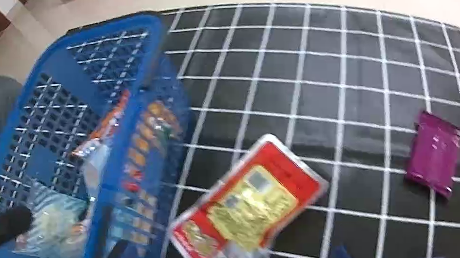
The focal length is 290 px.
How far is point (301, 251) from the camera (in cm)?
24.7
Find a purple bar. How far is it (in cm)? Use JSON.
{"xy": [434, 156], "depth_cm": 23.5}
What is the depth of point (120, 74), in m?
0.381
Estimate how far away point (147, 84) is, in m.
0.194
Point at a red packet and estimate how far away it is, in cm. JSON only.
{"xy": [227, 232], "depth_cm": 26.2}
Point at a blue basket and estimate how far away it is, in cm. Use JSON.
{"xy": [80, 77], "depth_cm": 30.5}
